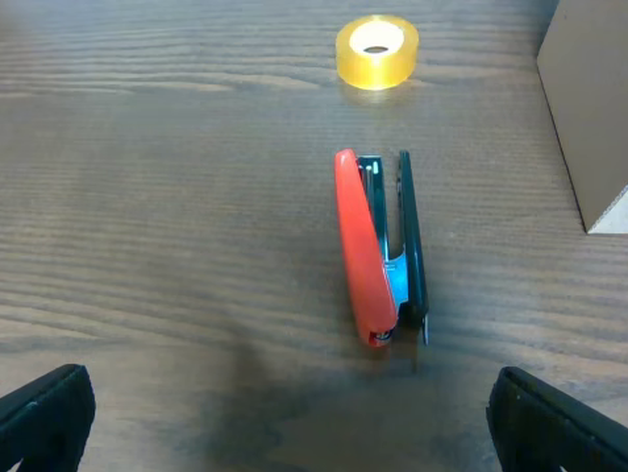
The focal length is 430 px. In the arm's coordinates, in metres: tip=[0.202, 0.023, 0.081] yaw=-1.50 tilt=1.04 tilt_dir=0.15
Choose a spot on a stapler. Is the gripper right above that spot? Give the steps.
Stapler: pixel (387, 294)
Where the gripper would land: (311, 445)
Error right in the image ≈ 0.034 m
Error up in the image ≈ 0.054 m
Image right, in the arm's axes = (cos(yaw), sin(yaw)) = (cos(-1.50), sin(-1.50)) = (0.071, -0.997)
Image up, in the arm's axes = (-sin(yaw), cos(yaw)) = (0.997, 0.071)
Move = error right · image right + error up · image up = 0.034 · (0.071, -0.997) + 0.054 · (0.997, 0.071) = (0.056, -0.030) m
Goal = tip + move = (0.202, 0.023) + (0.056, -0.030) = (0.258, -0.007) m
Distance to move = √(0.056² + (-0.030)²) = 0.064 m
Lined up (within 0.02 m)? 0.064 ≥ 0.02, so no
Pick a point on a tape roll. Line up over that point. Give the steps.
Tape roll: pixel (379, 38)
Where the gripper would land: (311, 445)
Error right in the image ≈ 0.050 m
Error up in the image ≈ 0.236 m
Image right, in the arm's axes = (cos(yaw), sin(yaw)) = (cos(-1.50), sin(-1.50)) = (0.071, -0.997)
Image up, in the arm's axes = (-sin(yaw), cos(yaw)) = (0.997, 0.071)
Move = error right · image right + error up · image up = 0.050 · (0.071, -0.997) + 0.236 · (0.997, 0.071) = (0.239, -0.033) m
Goal = tip + move = (0.202, 0.023) + (0.239, -0.033) = (0.441, -0.010) m
Distance to move = √(0.239² + (-0.033)²) = 0.241 m
Lined up already (within 0.02 m)? 0.241 ≥ 0.02, so no
